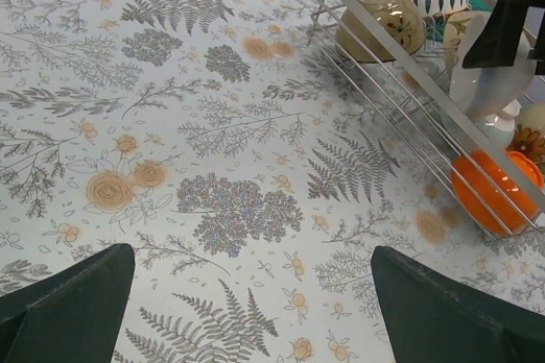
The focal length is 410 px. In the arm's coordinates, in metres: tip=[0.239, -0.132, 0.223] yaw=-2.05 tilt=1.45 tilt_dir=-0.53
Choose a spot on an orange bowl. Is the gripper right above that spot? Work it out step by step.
Orange bowl: at (495, 200)
Spot straight below the gripper: (152, 362)
Offset right in the image ≈ 0.350 m
Offset up in the image ≈ 0.191 m
Image right, in the arm's axes = (cos(yaw), sin(yaw)) = (cos(-2.05), sin(-2.05)) = (-0.461, -0.887)
Image up, in the arm's axes = (-sin(yaw), cos(yaw)) = (0.887, -0.461)
Move = offset right × image right + offset up × image up = 0.350 × (-0.461, -0.887) + 0.191 × (0.887, -0.461) = (0.008, -0.399) m
Goal = tip + move = (0.239, -0.132) + (0.008, -0.399) = (0.247, -0.531) m
Length of the move = √(0.008² + (-0.399)²) = 0.399 m
Lined up (within 0.02 m)? 0.399 ≥ 0.02, so no
